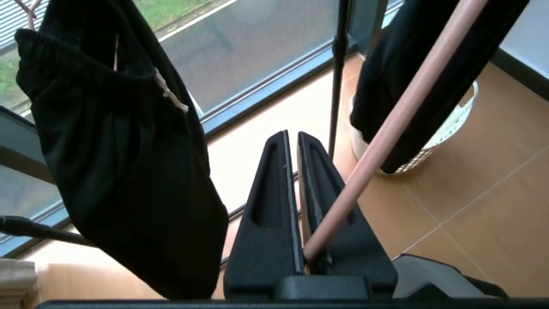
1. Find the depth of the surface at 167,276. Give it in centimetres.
38.9cm.
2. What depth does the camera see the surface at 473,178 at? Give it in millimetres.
1204mm.
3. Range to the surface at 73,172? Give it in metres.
0.250m.
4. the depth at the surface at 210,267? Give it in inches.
20.0in.
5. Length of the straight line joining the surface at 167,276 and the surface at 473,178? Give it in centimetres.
130.9cm.
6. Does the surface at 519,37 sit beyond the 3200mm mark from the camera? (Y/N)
N.
